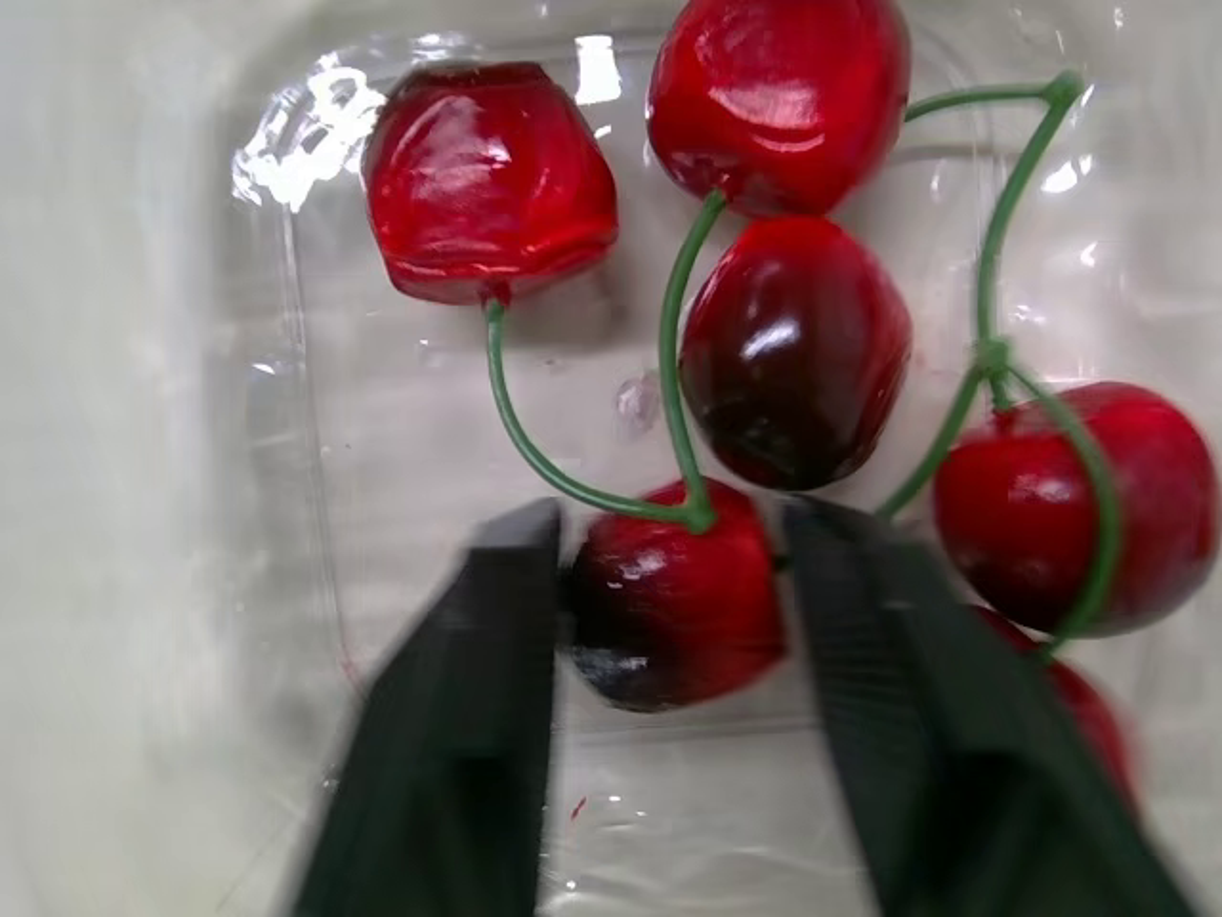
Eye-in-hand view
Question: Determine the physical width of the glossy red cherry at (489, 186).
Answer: 0.029 m

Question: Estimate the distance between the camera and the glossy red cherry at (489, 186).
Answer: 0.086 m

